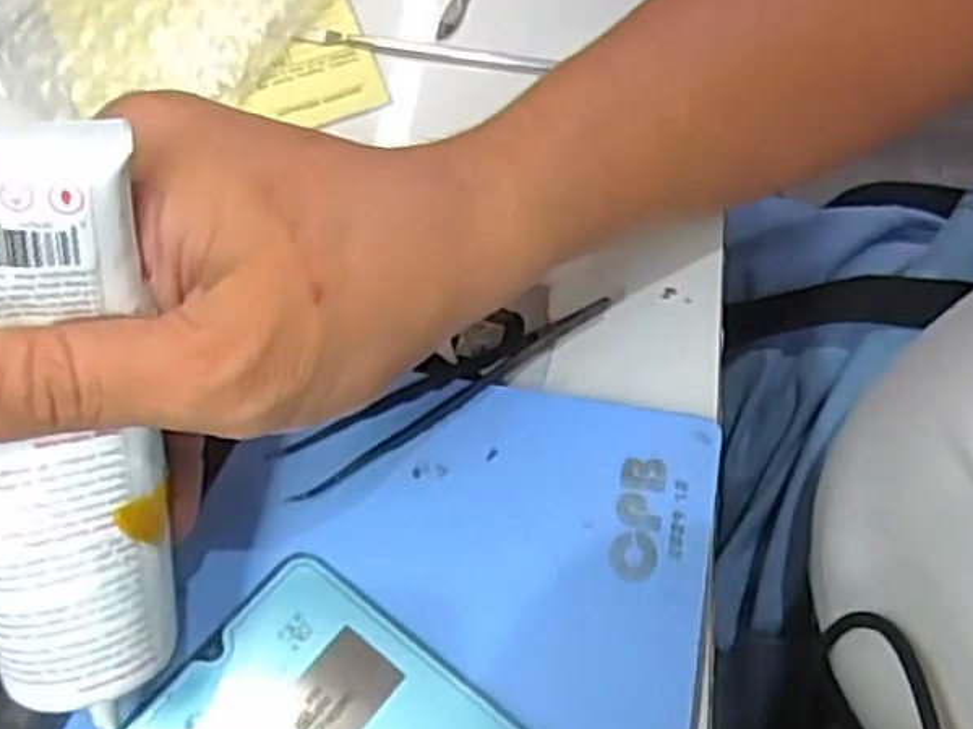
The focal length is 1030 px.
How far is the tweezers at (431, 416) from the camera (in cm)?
31.8
